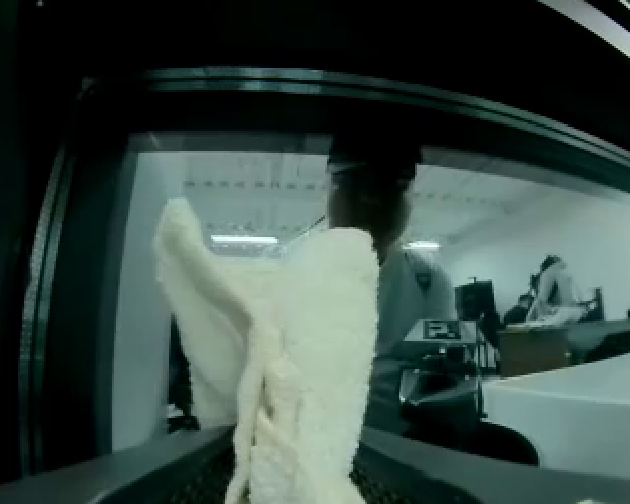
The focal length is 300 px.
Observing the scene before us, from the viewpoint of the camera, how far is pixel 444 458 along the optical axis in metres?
0.06

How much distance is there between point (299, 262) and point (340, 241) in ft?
0.05

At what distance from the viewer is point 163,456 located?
58 mm

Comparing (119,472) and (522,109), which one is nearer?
(119,472)

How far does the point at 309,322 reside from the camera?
8.3cm

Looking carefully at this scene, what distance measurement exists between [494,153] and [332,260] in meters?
0.25

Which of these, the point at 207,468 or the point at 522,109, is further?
the point at 522,109

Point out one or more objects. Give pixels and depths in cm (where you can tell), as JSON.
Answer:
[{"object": "glass", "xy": [544, 354]}, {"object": "cloth", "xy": [293, 414], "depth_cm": 7.0}]

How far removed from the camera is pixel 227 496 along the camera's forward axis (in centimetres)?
7.1

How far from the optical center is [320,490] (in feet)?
0.20

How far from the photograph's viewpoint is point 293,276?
0.09 m

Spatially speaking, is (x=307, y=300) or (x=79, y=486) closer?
(x=79, y=486)

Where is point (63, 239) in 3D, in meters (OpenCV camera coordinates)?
(-0.157, -0.011, 0.154)

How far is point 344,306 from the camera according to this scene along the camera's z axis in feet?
0.29

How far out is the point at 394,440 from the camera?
7.4 cm

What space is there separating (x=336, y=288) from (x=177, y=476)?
0.07 meters

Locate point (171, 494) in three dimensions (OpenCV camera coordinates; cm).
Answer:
(-3.3, 5.8, 5.4)

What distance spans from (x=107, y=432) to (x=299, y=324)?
22.0cm
